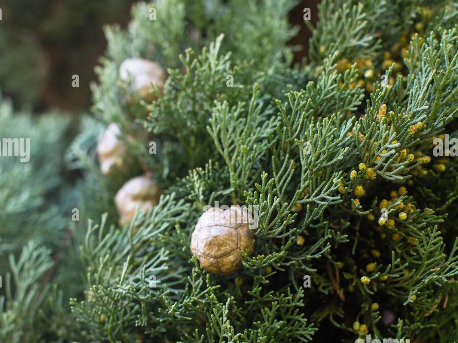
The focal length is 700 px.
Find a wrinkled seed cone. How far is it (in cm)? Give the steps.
Location: (223, 239)
Endpoints: (210, 272), (236, 205)
Size in the image = sqrt((236 - 210)^2 + (272 - 205)^2) = 72 px
True size ≈ 3.0 cm
Depth = focal length * true size / size in the image = 700 * 3.0 / 72 = 29.2 cm
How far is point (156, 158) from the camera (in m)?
0.37
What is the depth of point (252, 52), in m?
0.36
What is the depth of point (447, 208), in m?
0.33
